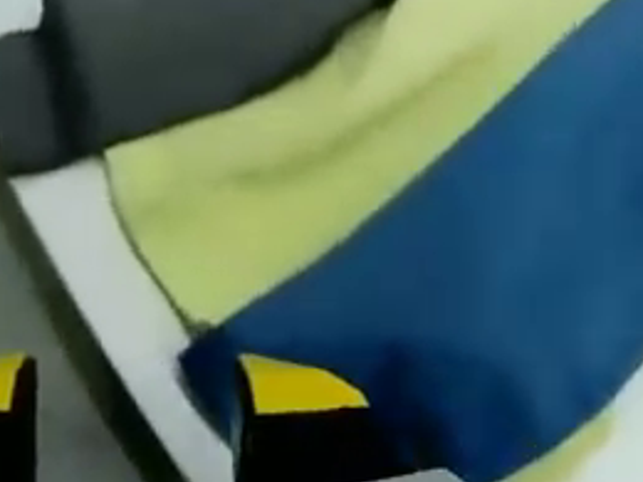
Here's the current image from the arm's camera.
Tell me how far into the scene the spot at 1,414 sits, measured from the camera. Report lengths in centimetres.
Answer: 7.8 centimetres
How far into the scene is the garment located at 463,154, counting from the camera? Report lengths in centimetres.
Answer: 17.5 centimetres
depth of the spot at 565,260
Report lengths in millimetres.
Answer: 157 millimetres
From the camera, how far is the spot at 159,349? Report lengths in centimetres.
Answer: 16.0 centimetres
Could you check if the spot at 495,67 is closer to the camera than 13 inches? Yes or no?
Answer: yes
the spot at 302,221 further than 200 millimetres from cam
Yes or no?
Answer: no
